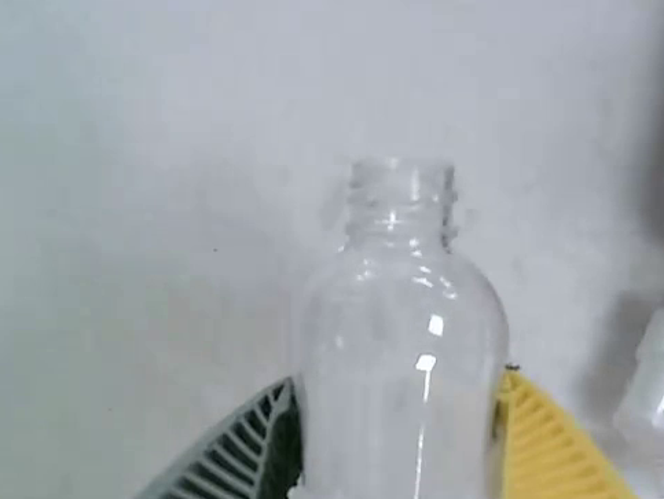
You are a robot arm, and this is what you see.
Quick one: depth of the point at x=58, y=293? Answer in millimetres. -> 240mm
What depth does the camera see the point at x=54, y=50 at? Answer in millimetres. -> 272mm
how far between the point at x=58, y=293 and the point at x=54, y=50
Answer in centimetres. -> 10.6cm
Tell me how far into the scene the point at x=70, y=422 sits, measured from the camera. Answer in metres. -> 0.224m
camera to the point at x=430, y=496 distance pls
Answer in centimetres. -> 11.1cm
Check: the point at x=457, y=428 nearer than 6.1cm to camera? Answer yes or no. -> no
